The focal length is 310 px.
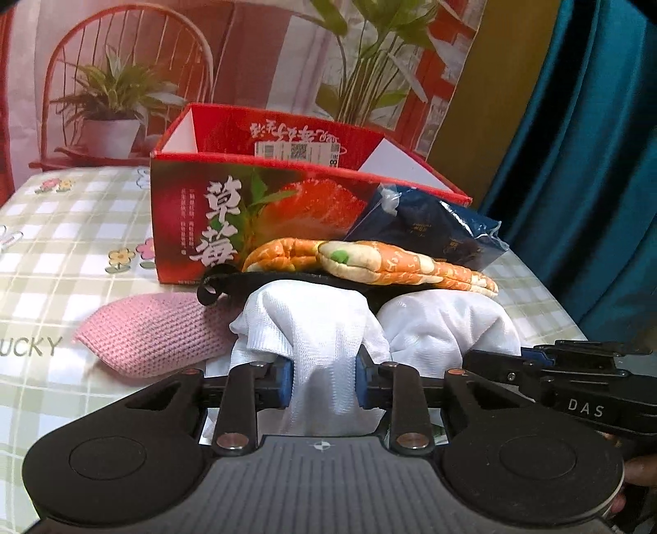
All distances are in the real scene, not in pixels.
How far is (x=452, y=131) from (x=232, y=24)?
0.533 meters

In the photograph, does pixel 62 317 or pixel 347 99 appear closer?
pixel 62 317

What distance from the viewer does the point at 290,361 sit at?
0.365 feet

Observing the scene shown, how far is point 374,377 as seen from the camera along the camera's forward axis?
0.099 metres

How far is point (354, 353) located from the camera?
0.386ft

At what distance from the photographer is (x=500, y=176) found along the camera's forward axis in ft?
2.383

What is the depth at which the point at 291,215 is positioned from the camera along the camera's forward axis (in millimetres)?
249

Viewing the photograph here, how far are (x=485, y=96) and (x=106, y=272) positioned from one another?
0.808 m

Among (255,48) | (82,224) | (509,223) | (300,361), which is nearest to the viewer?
(300,361)

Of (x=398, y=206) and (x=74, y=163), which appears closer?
(x=398, y=206)

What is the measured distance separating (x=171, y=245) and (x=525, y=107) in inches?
34.17

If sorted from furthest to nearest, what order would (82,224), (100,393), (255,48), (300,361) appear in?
(255,48) > (82,224) > (100,393) > (300,361)

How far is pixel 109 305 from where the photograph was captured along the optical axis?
0.187 meters

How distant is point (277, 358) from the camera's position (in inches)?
4.41

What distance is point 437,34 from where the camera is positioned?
45.5 centimetres

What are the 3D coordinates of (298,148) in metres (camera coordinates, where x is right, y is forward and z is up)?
(-0.036, 0.422, 0.188)

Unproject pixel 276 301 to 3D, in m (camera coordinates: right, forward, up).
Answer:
(-0.018, 0.116, -0.009)

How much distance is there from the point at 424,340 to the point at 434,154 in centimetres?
65.2

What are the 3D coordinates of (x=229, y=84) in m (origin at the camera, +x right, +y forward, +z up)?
(-0.175, 0.479, 0.362)

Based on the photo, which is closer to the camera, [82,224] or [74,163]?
[82,224]

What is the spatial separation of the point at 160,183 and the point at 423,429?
225 mm

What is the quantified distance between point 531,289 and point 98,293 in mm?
618

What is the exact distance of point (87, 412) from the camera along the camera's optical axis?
0.152 meters
